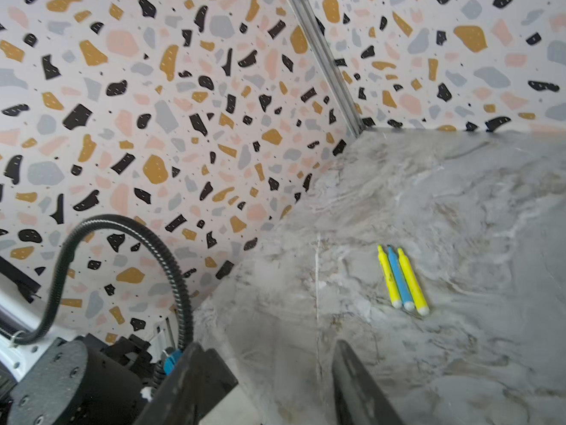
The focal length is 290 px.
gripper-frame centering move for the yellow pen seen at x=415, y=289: 9.0 inches to the right and 9.2 inches down
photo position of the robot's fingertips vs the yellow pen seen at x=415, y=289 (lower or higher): lower
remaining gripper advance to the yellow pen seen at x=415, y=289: 10.4 inches
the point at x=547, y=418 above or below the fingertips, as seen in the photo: below
